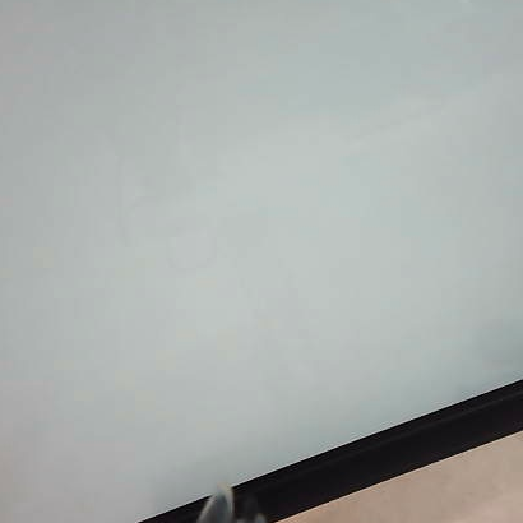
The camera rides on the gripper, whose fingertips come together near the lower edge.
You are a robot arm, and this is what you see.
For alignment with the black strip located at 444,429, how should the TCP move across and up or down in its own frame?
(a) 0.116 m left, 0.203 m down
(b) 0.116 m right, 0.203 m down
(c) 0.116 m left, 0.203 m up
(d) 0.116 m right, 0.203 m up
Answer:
b
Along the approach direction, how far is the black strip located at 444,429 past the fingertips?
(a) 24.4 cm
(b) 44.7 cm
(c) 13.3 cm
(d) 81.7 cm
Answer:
a
